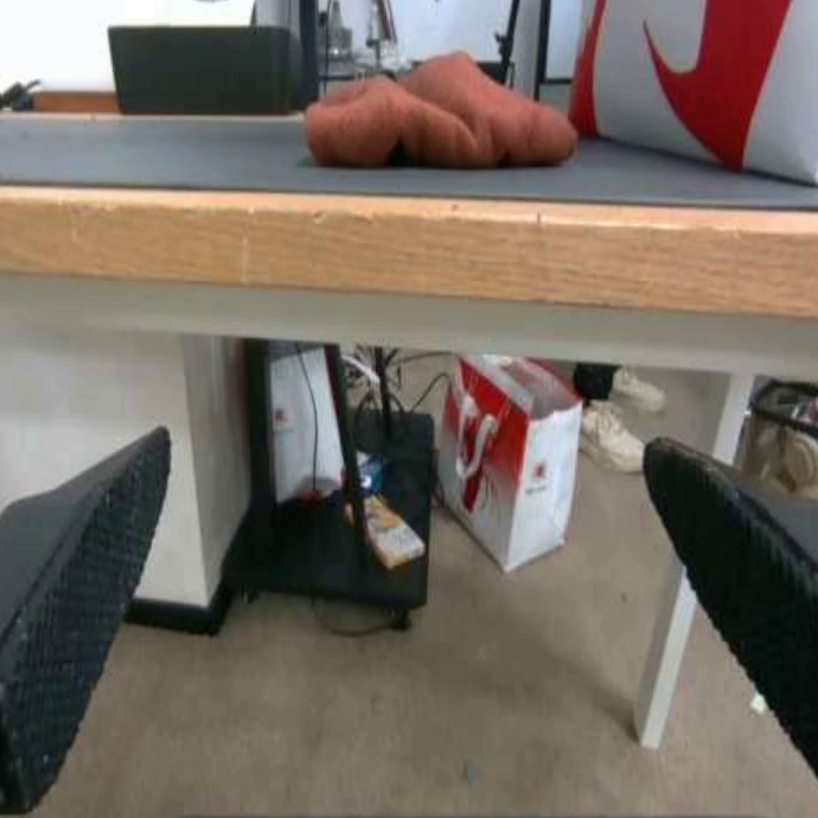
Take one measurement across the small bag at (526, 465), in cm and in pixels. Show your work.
Real span ≈ 35.1 cm
Edges: (439, 457), (576, 470)
Span in the image = √((576 - 439)² + (470 - 457)²) = 138 px
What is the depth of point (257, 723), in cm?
104.6
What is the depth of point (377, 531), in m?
1.303
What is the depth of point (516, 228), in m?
0.192
